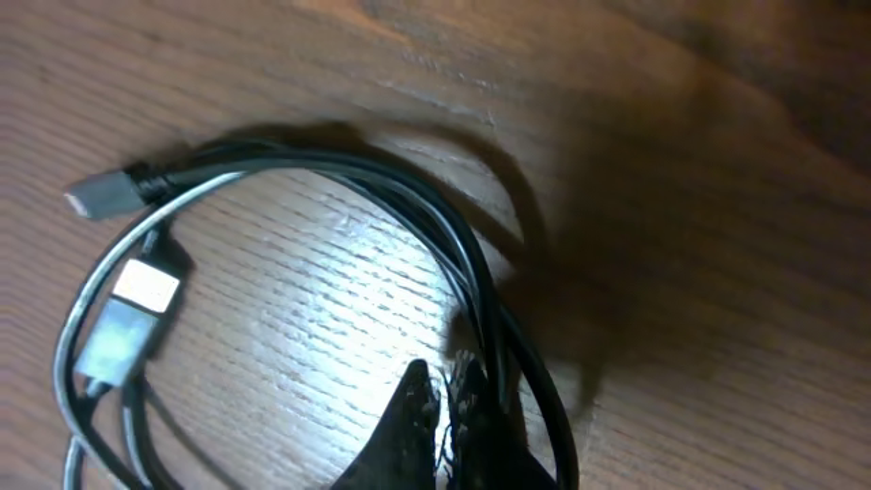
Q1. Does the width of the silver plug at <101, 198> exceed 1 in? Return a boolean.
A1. False

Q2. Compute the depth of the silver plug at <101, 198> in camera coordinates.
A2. 109 mm

